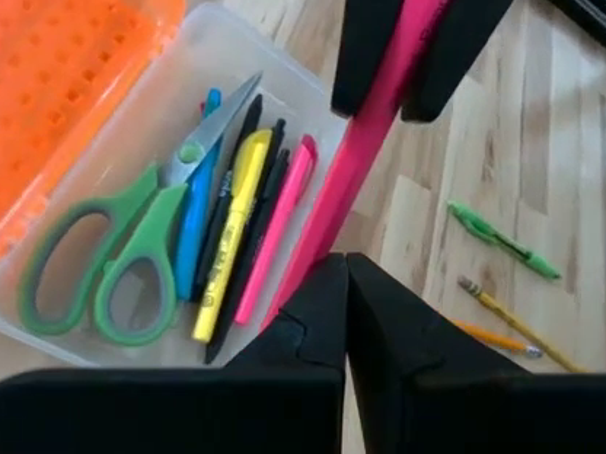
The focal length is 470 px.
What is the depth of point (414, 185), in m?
0.38
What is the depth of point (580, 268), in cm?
45.6
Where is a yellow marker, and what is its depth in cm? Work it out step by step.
Pixel: (251, 154)
Edge pixels: (203, 340), (258, 131)
Apparent span = √((258 − 203)² + (340 − 131)²) = 216 px
Physical span ≈ 13.2 cm
Distance = focal length × physical span ÷ apparent span = 470 × 13.2 ÷ 216 = 28.7 cm
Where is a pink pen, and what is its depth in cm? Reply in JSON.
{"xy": [303, 163], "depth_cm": 32.2}
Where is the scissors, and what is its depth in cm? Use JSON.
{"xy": [147, 201], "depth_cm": 25.9}
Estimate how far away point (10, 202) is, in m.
0.24
